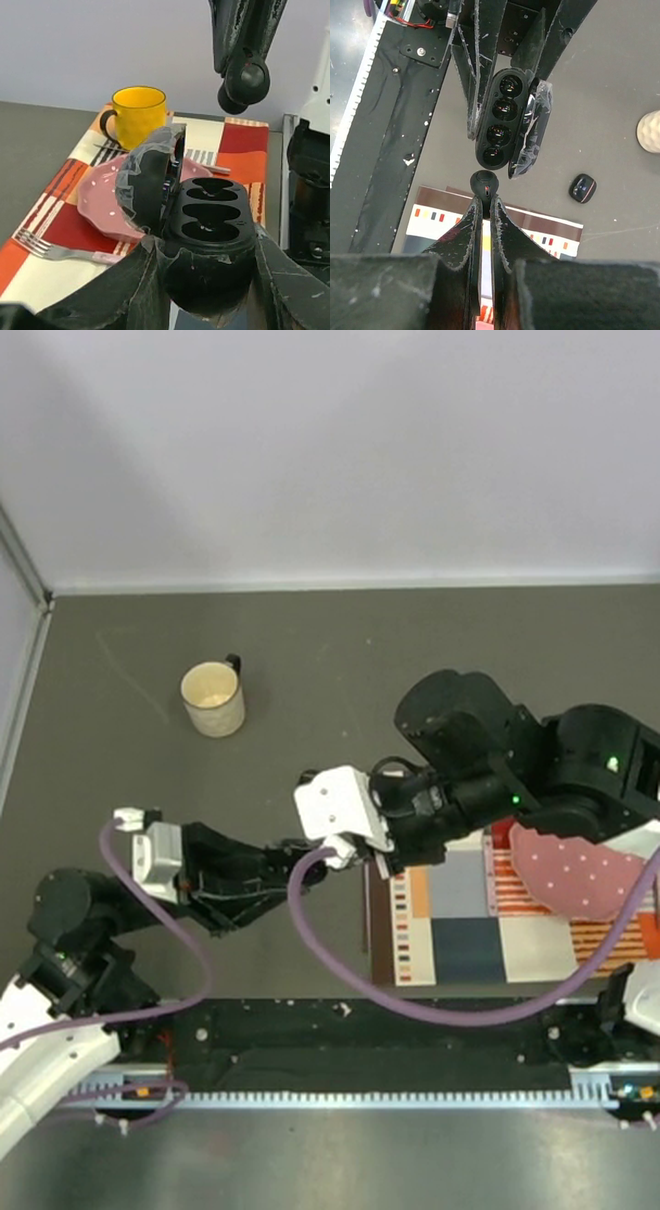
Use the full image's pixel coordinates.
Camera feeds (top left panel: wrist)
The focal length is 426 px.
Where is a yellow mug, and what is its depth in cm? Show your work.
Location: (137, 115)
Opposite edges: (105, 135), (161, 91)
Size in pixels = √((161 - 105)² + (135 - 91)²) = 71 px
Actual size ≈ 12.3 cm
Distance from the camera = focal length · actual size / size in pixels = 426 · 12.3 / 71 = 73.8 cm
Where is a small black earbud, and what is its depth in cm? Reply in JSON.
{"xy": [245, 86], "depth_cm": 14.3}
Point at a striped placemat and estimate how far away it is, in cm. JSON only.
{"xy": [238, 140], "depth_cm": 75.4}
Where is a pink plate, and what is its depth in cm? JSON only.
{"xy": [100, 194], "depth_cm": 60.0}
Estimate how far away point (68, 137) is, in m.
0.76
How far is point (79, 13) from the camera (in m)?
0.80
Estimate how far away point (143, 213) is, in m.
0.10
